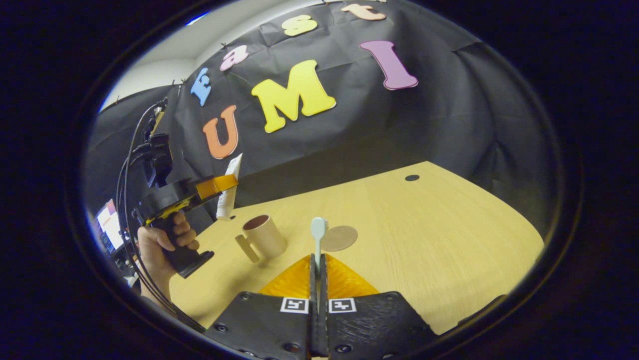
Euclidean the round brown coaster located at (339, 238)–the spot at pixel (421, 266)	8 in
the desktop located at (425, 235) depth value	9 in
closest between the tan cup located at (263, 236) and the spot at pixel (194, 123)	the tan cup located at (263, 236)
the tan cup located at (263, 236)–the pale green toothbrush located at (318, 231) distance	9 in
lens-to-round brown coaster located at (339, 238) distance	13 in
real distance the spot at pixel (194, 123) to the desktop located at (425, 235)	56 in
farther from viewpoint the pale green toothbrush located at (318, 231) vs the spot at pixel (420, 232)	the spot at pixel (420, 232)
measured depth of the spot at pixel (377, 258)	9 in
